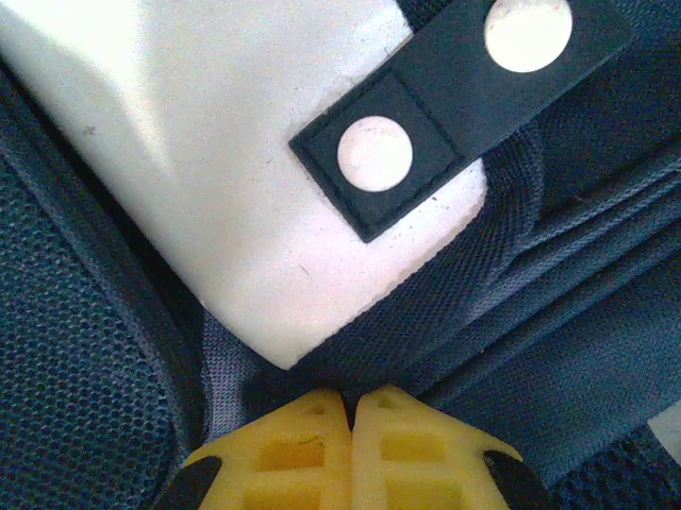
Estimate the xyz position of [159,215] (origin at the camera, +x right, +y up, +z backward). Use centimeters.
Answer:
(-3.7, 0.8, -8.3)

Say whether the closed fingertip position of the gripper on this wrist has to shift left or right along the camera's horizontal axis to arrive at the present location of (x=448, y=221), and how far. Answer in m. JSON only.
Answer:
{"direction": "right", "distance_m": 0.019}

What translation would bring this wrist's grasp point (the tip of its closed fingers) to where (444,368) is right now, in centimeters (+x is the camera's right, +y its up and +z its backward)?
(1.8, 1.2, 1.1)

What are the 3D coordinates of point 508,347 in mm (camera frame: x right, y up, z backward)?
(33, -18, -82)

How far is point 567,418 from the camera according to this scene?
82 mm

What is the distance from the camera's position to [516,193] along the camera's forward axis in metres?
0.078

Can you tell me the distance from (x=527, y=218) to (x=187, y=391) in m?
0.078

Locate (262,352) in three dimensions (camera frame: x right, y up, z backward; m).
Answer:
(-0.017, -0.020, -0.088)

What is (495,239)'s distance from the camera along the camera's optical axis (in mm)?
78

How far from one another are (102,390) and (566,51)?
0.373 ft

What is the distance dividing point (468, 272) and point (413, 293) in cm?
1.1

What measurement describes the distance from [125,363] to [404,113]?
0.256ft

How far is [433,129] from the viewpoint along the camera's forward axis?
0.247ft

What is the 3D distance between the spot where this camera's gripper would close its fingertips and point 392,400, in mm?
16

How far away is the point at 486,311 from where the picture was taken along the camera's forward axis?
0.079 metres

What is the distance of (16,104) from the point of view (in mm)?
80

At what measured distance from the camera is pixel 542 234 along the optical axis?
0.078m

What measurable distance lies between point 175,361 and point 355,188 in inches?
2.07

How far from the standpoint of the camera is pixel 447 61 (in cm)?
7.3

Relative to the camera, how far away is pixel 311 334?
0.086 metres
